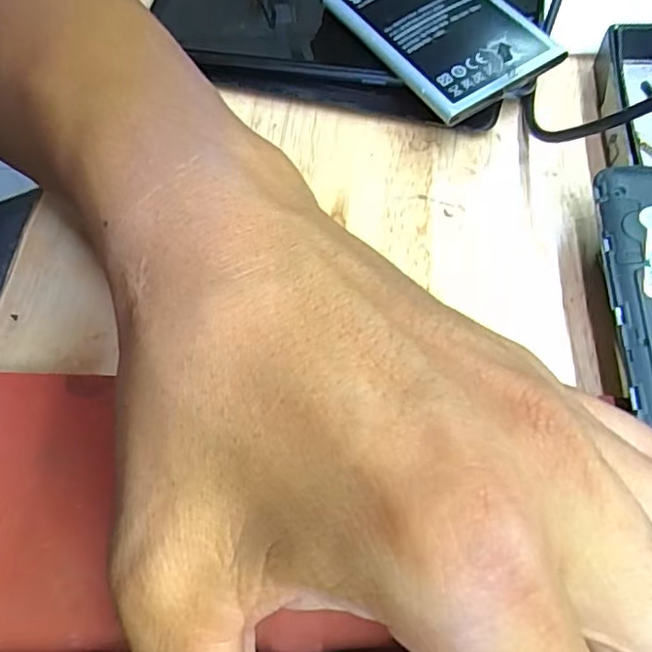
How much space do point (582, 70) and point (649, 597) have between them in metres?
0.20

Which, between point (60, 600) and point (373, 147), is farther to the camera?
point (373, 147)

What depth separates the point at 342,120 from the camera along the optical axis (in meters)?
0.22

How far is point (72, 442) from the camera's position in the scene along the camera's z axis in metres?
0.16

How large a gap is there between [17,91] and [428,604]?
0.15m

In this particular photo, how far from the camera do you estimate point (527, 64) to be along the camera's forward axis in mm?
203

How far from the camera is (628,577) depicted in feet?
0.29

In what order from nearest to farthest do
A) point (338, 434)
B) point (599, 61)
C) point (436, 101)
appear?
point (338, 434), point (436, 101), point (599, 61)

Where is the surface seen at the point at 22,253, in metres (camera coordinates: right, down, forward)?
(-0.104, -0.025, 0.198)

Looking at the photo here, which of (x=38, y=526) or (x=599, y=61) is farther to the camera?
(x=599, y=61)

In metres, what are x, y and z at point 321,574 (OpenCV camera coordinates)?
(-0.001, 0.036, 0.085)

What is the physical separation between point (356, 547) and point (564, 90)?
0.704 ft

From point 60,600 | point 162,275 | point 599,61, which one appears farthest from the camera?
point 599,61

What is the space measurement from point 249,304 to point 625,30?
0.20 metres

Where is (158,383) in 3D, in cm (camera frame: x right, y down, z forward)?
(-2.9, 1.0, 10.0)

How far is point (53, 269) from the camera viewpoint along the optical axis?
195 millimetres

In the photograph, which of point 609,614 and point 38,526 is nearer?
point 609,614

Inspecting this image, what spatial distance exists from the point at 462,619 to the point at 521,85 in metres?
0.18

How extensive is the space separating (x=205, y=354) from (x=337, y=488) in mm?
33

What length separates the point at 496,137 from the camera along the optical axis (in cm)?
21.3

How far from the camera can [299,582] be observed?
8.9 centimetres

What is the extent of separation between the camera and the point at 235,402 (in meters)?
0.09

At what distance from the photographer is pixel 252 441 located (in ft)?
0.30
